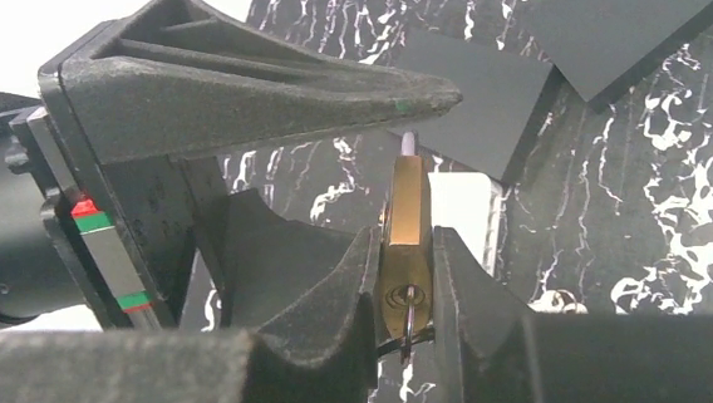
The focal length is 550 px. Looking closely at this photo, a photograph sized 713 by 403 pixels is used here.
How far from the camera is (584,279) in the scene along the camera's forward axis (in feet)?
1.241

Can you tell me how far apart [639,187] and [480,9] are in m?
0.227

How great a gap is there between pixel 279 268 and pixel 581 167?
29.7 cm

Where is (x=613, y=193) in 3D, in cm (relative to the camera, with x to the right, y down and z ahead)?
(18.5, -0.5, 37.5)

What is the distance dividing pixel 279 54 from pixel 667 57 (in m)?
0.326

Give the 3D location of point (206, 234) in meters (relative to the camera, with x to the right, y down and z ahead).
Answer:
(-0.045, 0.010, 0.173)

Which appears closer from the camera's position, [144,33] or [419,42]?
[144,33]

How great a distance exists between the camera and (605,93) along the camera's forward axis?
37.2 centimetres

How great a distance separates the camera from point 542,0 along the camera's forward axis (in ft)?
1.370

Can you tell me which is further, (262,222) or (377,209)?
(377,209)

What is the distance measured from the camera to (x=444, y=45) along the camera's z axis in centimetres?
47.7

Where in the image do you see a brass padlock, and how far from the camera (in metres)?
[406,226], 0.126 metres

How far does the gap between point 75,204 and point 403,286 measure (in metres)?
0.076

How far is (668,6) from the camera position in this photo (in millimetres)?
348

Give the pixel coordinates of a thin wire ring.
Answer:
(408, 330)

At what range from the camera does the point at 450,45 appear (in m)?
0.474

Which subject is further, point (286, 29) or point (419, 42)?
point (286, 29)

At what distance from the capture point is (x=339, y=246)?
0.177m

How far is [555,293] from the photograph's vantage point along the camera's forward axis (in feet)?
1.280
